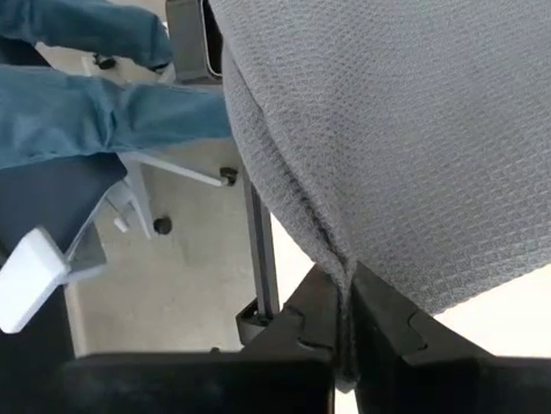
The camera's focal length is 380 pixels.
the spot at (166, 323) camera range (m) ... 1.5
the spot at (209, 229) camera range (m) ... 1.3
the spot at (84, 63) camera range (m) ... 1.3
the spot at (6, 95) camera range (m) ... 0.7
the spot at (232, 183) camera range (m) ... 1.2
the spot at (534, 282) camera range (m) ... 0.2
